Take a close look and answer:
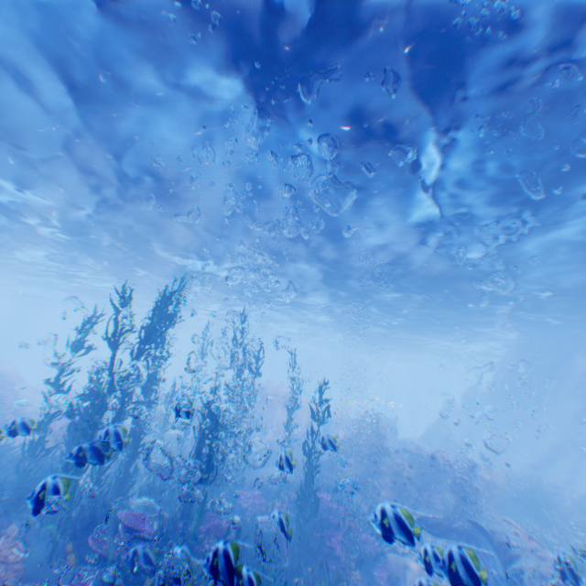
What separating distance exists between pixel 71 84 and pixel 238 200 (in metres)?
6.04

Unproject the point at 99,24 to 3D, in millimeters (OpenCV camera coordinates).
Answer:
(-4371, -6066, 6613)

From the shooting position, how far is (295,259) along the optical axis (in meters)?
17.5

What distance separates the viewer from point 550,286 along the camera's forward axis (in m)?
15.9

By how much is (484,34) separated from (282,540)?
402 inches

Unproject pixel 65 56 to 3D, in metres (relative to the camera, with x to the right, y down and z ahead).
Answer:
(-5.79, -6.02, 7.45)

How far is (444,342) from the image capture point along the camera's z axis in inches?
1340

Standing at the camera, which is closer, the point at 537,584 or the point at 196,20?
the point at 196,20

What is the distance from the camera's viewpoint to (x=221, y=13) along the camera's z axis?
6070 mm

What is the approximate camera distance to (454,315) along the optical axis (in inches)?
923

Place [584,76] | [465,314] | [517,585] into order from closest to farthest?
[584,76] < [517,585] < [465,314]

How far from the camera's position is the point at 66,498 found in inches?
163

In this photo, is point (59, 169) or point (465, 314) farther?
point (465, 314)

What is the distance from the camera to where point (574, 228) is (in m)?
11.0

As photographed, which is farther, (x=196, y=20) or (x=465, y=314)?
(x=465, y=314)

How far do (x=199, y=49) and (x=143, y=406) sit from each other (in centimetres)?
1112

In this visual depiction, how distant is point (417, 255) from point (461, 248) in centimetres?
198

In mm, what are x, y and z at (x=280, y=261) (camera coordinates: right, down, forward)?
(-763, -1951, 18094)

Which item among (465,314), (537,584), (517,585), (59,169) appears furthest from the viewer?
(465,314)

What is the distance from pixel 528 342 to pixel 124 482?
31.3m

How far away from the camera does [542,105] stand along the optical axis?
22.7ft

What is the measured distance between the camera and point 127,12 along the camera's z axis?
20.7ft

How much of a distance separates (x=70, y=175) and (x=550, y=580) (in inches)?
823
